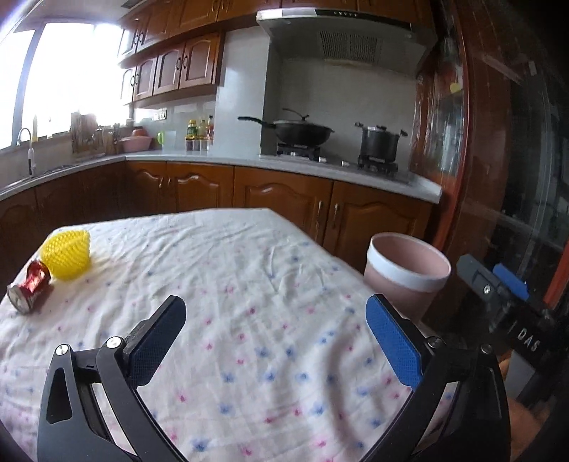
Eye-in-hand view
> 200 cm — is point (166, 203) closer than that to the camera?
Yes.
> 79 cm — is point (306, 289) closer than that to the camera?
Yes.
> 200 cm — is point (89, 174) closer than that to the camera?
Yes.
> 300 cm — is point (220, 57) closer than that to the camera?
Yes.
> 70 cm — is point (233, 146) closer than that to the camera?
No.
